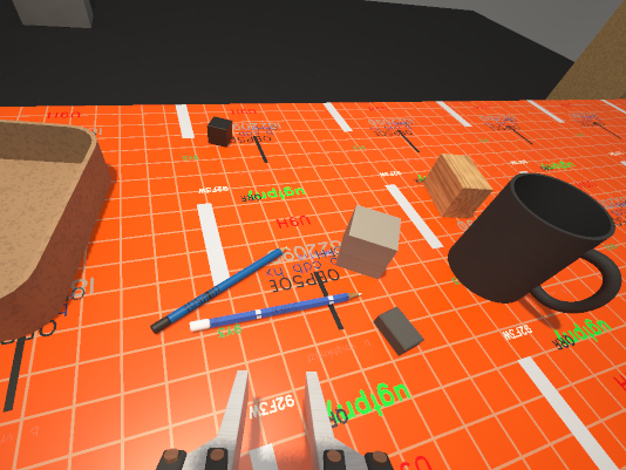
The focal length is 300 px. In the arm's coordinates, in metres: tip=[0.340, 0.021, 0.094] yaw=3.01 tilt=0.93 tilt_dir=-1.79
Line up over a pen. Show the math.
Pen: pixel (215, 291)
Going straight down, the gripper lands at: (264, 414)
Offset right in the picture ≈ -0.046 m
Offset up in the picture ≈ 0.090 m
Picture right, in the arm's axes = (cos(yaw), sin(yaw)) = (cos(3.01), sin(3.01)) = (-0.991, 0.131)
Picture up, in the arm's axes = (-sin(yaw), cos(yaw)) = (-0.131, -0.991)
Move = offset right × picture right + offset up × picture up = -0.046 × (-0.991, 0.131) + 0.090 × (-0.131, -0.991) = (0.034, -0.095) m
Target = tip + move = (0.340, 0.021) + (0.034, -0.095) = (0.374, -0.074) m
Length of the move = √(0.034² + (-0.095)²) = 0.101 m
Lined up already (within 0.02 m)? 0.101 ≥ 0.02, so no
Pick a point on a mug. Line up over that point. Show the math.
Mug: pixel (535, 246)
Going straight down, the gripper lands at: (264, 414)
Offset right in the picture ≈ 0.201 m
Offset up in the picture ≈ 0.114 m
Picture right, in the arm's axes = (cos(yaw), sin(yaw)) = (cos(3.01), sin(3.01)) = (-0.991, 0.131)
Picture up, in the arm's axes = (-sin(yaw), cos(yaw)) = (-0.131, -0.991)
Move = offset right × picture right + offset up × picture up = 0.201 × (-0.991, 0.131) + 0.114 × (-0.131, -0.991) = (-0.214, -0.087) m
Target = tip + move = (0.340, 0.021) + (-0.214, -0.087) = (0.126, -0.066) m
Length of the move = √((-0.214)² + (-0.087)²) = 0.231 m
Lined up already (within 0.02 m)? 0.231 ≥ 0.02, so no
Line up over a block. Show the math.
Block: pixel (397, 331)
Going straight down, the gripper lands at: (264, 414)
Offset right in the picture ≈ 0.103 m
Offset up in the picture ≈ 0.062 m
Picture right, in the arm's axes = (cos(yaw), sin(yaw)) = (cos(3.01), sin(3.01)) = (-0.991, 0.131)
Picture up, in the arm's axes = (-sin(yaw), cos(yaw)) = (-0.131, -0.991)
Move = offset right × picture right + offset up × picture up = 0.103 × (-0.991, 0.131) + 0.062 × (-0.131, -0.991) = (-0.110, -0.048) m
Target = tip + move = (0.340, 0.021) + (-0.110, -0.048) = (0.230, -0.027) m
Length of the move = √((-0.110)² + (-0.048)²) = 0.120 m
Lined up already (within 0.02 m)? 0.120 ≥ 0.02, so no
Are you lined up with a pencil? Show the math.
Pencil: pixel (270, 311)
Going straight down, the gripper lands at: (264, 414)
Offset right in the picture ≈ 0.000 m
Offset up in the picture ≈ 0.075 m
Picture right, in the arm's axes = (cos(yaw), sin(yaw)) = (cos(3.01), sin(3.01)) = (-0.991, 0.131)
Picture up, in the arm's axes = (-sin(yaw), cos(yaw)) = (-0.131, -0.991)
Move = offset right × picture right + offset up × picture up = 0.000 × (-0.991, 0.131) + 0.075 × (-0.131, -0.991) = (-0.010, -0.074) m
Target = tip + move = (0.340, 0.021) + (-0.010, -0.074) = (0.330, -0.053) m
Length of the move = √((-0.010)² + (-0.074)²) = 0.075 m
Lined up (within 0.02 m)? 0.075 ≥ 0.02, so no
